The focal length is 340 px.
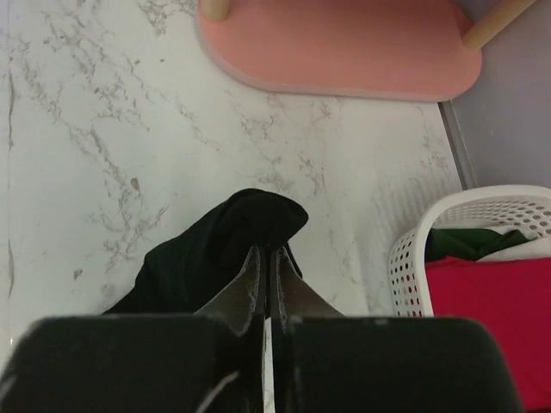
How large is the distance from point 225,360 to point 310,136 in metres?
0.382

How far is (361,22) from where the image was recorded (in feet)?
1.416

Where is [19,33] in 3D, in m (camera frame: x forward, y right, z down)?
(0.350, -0.267, -0.182)

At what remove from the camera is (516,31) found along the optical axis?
43.1cm

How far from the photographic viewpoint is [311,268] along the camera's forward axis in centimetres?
36.6

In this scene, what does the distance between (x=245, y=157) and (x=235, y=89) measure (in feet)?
0.281

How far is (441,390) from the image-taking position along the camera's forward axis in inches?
1.17

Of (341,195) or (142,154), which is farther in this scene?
(341,195)

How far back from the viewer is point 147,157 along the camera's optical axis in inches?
13.84

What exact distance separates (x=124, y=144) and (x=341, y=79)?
0.259 meters

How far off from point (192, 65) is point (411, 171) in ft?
0.982

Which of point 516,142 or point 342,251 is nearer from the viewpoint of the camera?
point 342,251

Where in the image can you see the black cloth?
(250, 219)

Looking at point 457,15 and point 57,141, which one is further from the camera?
point 457,15

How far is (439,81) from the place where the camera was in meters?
0.443

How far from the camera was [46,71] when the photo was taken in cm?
34.7

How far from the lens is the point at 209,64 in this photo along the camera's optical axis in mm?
396

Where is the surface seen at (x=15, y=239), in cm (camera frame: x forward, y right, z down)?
(30.4, -23.5, 3.0)
